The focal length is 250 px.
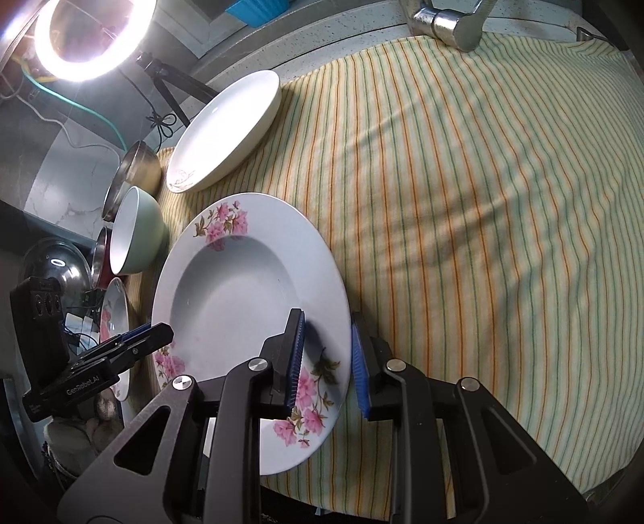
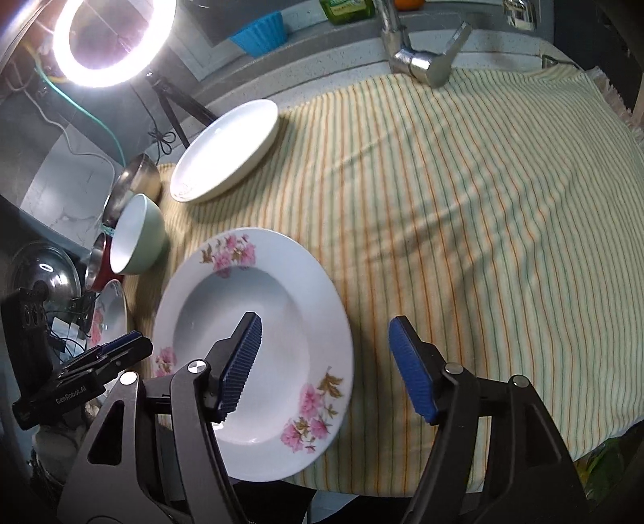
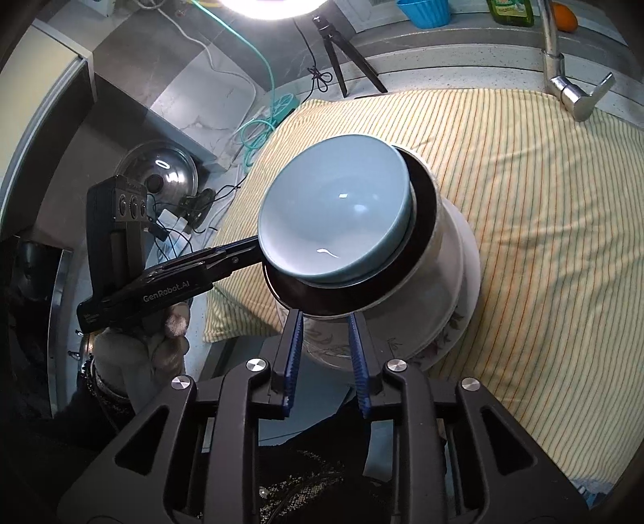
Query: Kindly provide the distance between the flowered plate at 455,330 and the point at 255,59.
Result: About 81.3 centimetres apart.
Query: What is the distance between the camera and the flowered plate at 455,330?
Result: The camera is 16.5 centimetres from the flowered plate at 455,330.
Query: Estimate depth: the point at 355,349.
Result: Somewhere near 9.2 centimetres.
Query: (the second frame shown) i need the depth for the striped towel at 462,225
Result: Estimated at 16.0 centimetres.
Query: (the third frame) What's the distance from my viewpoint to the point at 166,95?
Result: 47.9 centimetres, roughly.
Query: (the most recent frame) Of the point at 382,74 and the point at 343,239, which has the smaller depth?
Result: The point at 343,239 is closer to the camera.
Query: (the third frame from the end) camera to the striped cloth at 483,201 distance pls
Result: Close to 12.1 centimetres.
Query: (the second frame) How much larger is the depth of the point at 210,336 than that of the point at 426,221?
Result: About 3.1 centimetres.
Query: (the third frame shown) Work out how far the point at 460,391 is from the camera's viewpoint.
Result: 6.2 centimetres, roughly.
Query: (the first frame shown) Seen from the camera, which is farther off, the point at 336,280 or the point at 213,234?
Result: The point at 213,234, by depth.
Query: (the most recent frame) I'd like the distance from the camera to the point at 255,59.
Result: About 55.5 centimetres.
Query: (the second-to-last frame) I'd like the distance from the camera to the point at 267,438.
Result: 13.9 centimetres or so.
